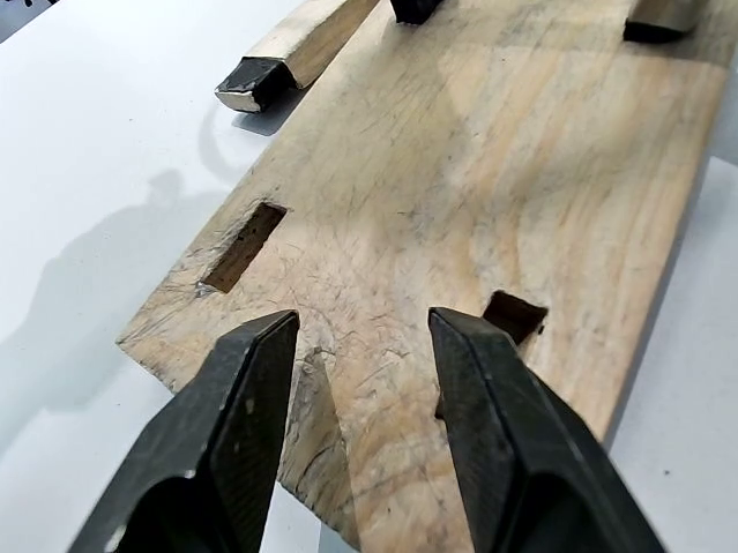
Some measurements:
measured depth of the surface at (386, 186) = 13 centimetres
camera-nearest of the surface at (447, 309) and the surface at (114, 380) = The surface at (447, 309)
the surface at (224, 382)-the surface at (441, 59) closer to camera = The surface at (224, 382)
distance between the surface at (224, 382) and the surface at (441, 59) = 16 centimetres
